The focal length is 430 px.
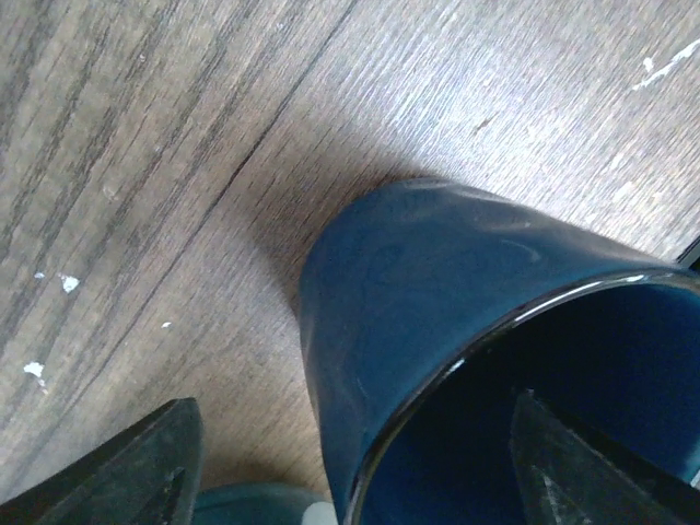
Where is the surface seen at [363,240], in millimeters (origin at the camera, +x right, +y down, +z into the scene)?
(2, -7, 111)

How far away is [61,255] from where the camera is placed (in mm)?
124

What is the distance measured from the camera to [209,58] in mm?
113

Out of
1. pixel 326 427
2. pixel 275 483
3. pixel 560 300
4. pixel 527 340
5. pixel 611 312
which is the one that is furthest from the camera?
pixel 275 483

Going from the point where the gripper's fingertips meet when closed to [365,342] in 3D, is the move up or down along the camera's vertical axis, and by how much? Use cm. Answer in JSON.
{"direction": "up", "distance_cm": 2.0}

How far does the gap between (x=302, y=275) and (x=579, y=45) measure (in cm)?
11.8

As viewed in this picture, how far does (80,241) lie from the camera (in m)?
0.123

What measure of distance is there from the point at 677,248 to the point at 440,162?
12.7 cm

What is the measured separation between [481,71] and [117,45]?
0.103 m

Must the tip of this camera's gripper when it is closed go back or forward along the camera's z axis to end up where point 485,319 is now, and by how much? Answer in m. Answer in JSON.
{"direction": "back", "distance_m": 0.029}

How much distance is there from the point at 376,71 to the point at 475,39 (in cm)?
3.2

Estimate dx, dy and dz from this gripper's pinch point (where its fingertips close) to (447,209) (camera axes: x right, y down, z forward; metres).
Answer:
(0.023, -0.049, 0.011)

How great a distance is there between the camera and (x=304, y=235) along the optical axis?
14.0cm

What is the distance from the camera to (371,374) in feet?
0.251

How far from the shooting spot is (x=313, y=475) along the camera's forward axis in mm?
186

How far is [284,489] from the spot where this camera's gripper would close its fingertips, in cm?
8.8

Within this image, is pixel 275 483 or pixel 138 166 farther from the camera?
pixel 275 483

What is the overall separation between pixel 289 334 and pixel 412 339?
0.290ft

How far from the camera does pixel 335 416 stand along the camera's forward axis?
8.4 cm

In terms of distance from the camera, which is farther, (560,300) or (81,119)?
(81,119)

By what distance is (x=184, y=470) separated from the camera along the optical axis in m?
0.083

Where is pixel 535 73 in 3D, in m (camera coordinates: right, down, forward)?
(0.059, -0.063, 0.138)

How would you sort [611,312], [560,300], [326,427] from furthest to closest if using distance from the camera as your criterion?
[611,312] → [326,427] → [560,300]

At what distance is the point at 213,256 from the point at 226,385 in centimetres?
5.1

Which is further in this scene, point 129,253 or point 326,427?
point 129,253

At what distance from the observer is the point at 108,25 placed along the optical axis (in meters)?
0.105

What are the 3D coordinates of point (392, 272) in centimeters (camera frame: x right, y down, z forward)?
(0.8, 0.1, 9.1)
